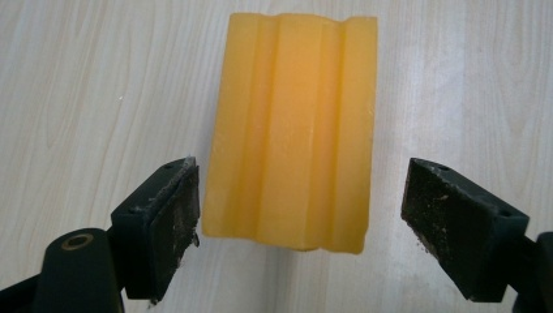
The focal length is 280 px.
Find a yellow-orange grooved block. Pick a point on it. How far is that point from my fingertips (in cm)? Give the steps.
Where the fingertips would meet: at (300, 175), depth ≈ 11.4 cm
Yellow-orange grooved block: at (288, 187), depth ≈ 11.9 cm
Ahead = object depth − fingertip depth = 11.9 − 11.4 = 0.5 cm
Right of the fingertips ≈ -0.4 cm
Down from the fingertips ≈ 0.5 cm
Distance = √(ahead² + right² + down²) = √(0.5² + (-0.4)² + 0.5²) = 0.8 cm
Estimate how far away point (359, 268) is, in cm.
19.3
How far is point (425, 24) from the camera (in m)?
0.216
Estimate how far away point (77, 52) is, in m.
0.239
